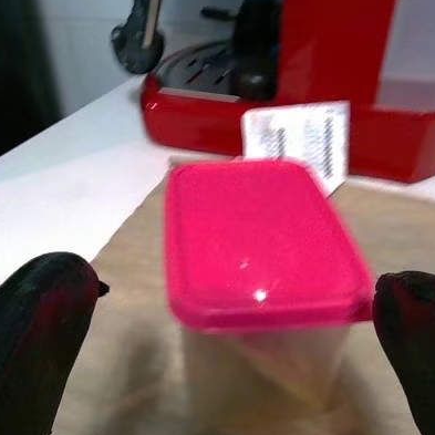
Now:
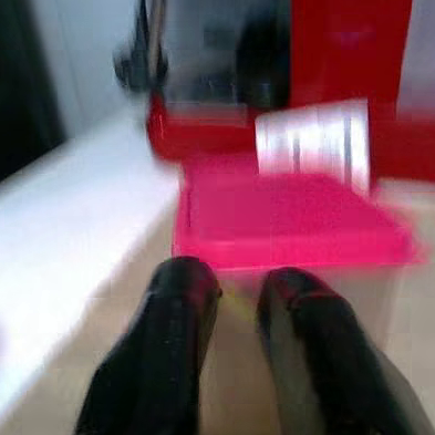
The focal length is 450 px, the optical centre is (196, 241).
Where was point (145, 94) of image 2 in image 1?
[141, 71]
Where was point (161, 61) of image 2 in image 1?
[156, 40]
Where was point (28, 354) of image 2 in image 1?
hidden
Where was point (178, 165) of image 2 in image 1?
[170, 143]
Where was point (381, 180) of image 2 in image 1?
[356, 171]
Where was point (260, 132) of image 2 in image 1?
[248, 116]
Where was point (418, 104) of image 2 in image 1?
[396, 99]
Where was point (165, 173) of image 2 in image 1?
[157, 150]
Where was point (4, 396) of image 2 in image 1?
hidden
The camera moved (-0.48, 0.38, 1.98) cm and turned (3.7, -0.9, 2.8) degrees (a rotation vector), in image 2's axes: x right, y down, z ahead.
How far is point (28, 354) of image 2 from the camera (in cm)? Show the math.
In image 1: hidden, so can't triangulate
Estimated depth ~ 17.8 cm
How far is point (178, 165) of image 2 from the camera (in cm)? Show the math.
In image 1: (170, 143)
Lens distortion: small
With the camera's turn undone = (170, 143) rotated by (-3.7, 0.9, -2.8) degrees = (173, 174)
Shift in y = 174 - 165 = 9 px, too small to triangulate
Estimated depth ~ 33.5 cm
